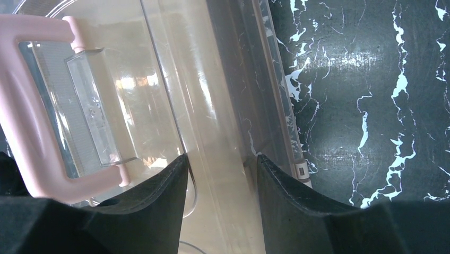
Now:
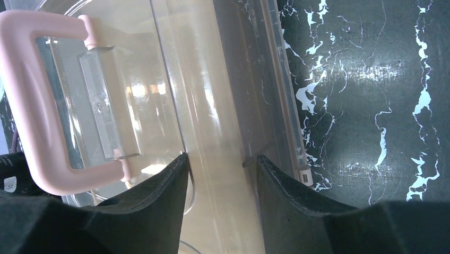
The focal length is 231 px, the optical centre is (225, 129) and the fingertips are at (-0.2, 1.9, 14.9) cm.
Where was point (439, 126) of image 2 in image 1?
[415, 108]
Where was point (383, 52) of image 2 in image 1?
[363, 37]
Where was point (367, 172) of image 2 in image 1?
[350, 155]
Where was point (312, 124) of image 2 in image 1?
[298, 111]
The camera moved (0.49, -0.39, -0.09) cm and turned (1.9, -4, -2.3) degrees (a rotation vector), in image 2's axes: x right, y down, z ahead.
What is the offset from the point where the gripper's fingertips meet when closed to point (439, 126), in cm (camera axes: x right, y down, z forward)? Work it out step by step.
Same point in image 1: (415, 108)
Lens distortion: small
With the camera's turn undone = (415, 108) rotated by (-1.9, 4, 2.3) degrees = (444, 123)
Parallax in x = 444 − 439 = 5 px, too small to triangulate
Depth by eye ≈ 25.6 cm
Right of the camera ≈ 24.1 cm
Down from the camera ≈ -0.3 cm
From the fingertips = (right, down, depth) − fingertips = (24.1, -0.3, 25.6) − (-0.2, 1.9, 14.9) = (24.3, -2.2, 10.7) cm
Between the fingers? no
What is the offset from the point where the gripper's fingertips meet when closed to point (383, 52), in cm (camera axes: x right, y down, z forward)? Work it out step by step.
Same point in image 1: (363, 37)
Lens distortion: small
With the camera's turn undone = (363, 37) rotated by (-1.9, 4, 2.3) degrees = (388, 48)
Parallax in x = 388 − 383 = 5 px, too small to triangulate
Depth by eye ≈ 26.5 cm
Right of the camera ≈ 18.4 cm
Down from the camera ≈ -9.0 cm
From the fingertips = (right, down, depth) − fingertips = (18.4, -9.0, 26.5) − (-0.2, 1.9, 14.9) = (18.6, -10.9, 11.6) cm
Between the fingers? no
